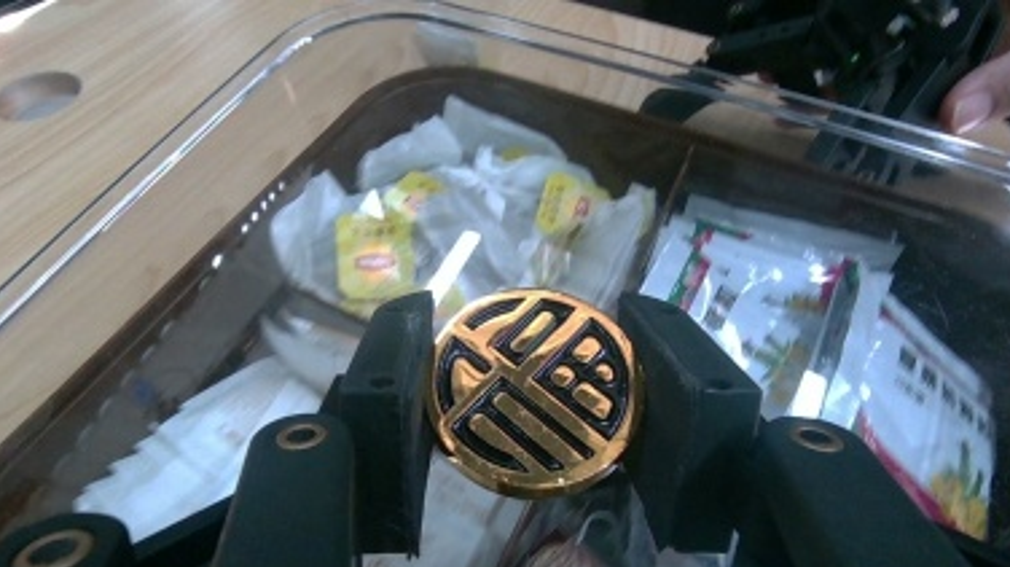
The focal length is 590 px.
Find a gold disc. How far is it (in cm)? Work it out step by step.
Position in the image: (535, 396)
Opposite edges: (534, 291), (534, 495)
Apparent size = 495 - 291 = 204 px
Physical size ≈ 3.5 cm
Distance from the camera = focal length * physical size / apparent size = 590 * 3.5 / 204 = 10.1 cm
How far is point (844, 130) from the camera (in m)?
0.223
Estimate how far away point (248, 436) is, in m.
0.193
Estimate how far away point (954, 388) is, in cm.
17.8
